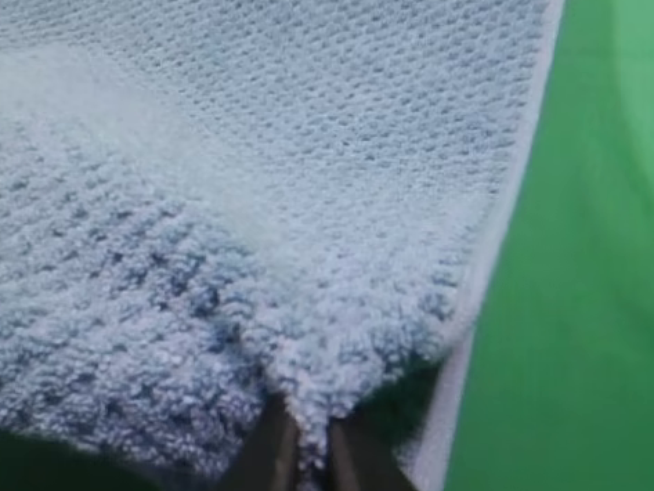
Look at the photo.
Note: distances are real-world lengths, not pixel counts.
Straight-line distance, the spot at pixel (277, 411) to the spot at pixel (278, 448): 0.013 m.
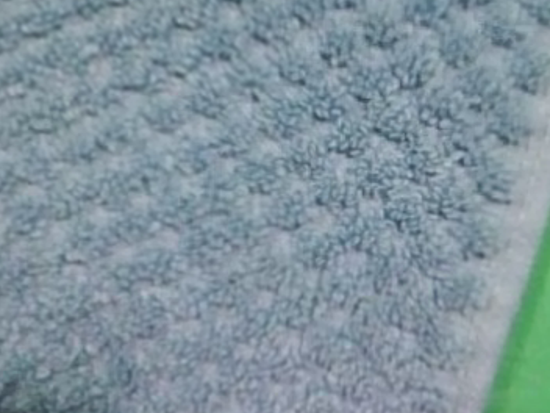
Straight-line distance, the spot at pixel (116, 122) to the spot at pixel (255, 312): 0.037 m.
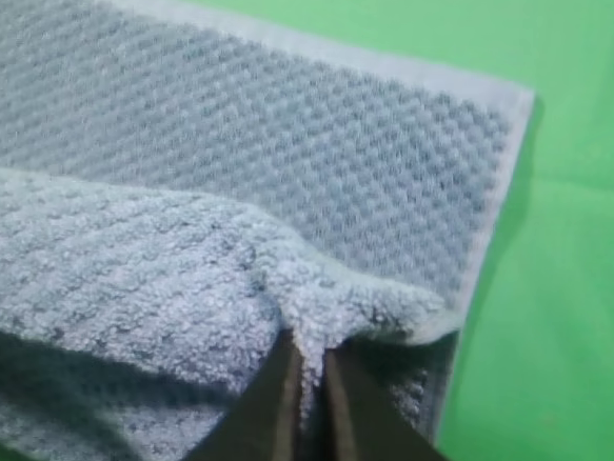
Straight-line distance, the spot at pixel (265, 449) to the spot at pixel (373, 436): 0.016 m.
